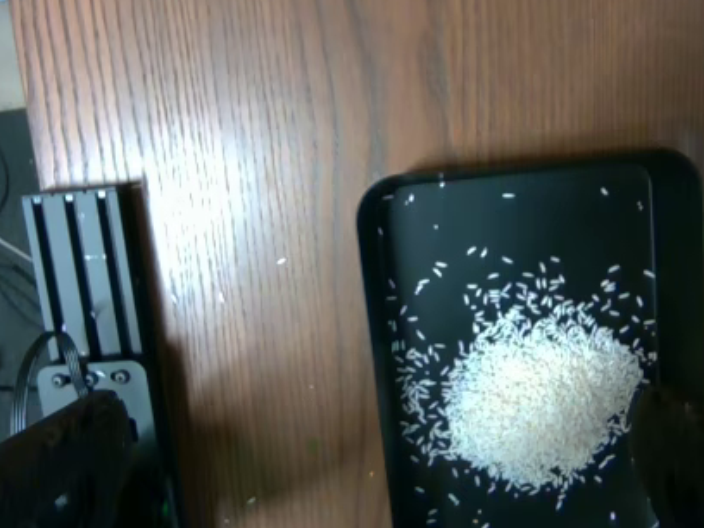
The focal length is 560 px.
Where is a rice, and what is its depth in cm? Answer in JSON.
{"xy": [535, 401], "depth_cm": 35.9}
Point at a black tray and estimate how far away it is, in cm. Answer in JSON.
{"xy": [397, 237], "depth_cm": 34.7}
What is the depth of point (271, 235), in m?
0.354
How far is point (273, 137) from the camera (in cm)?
34.5
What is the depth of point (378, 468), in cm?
37.4
